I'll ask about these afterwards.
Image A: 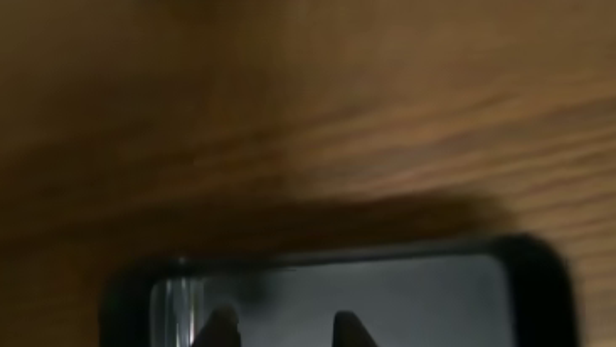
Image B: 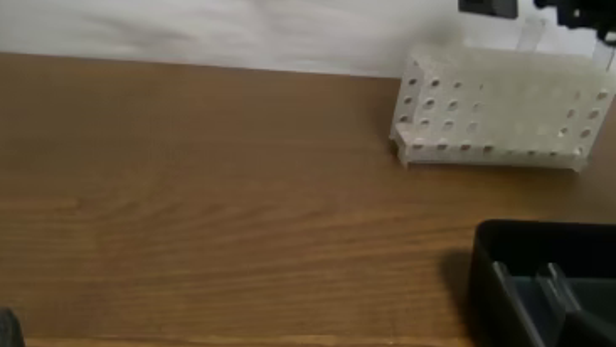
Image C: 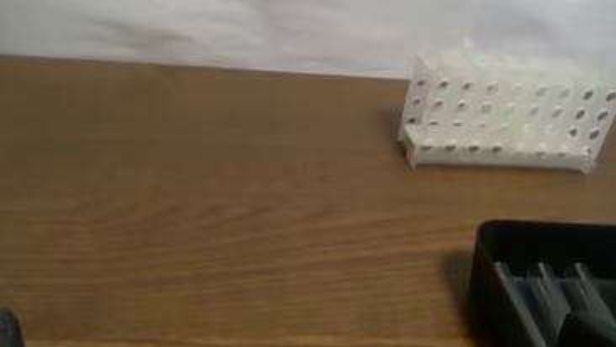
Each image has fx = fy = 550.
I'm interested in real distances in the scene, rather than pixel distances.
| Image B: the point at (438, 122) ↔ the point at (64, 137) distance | 13 inches. |
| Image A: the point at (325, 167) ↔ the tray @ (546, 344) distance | 5 inches. |
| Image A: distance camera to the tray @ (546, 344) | 9 inches. |
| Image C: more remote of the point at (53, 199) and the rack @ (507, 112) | The rack @ (507, 112). |
